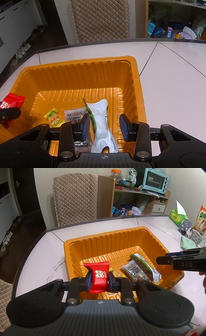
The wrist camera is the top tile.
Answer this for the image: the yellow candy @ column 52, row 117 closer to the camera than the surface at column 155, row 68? yes
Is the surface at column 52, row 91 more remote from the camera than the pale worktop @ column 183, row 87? yes
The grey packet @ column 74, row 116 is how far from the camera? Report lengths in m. 0.230 meters
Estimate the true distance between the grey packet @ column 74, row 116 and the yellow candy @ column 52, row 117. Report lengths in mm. 53 millimeters
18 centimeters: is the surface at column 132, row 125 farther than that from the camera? no
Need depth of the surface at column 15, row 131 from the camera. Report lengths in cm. 22.1 centimeters
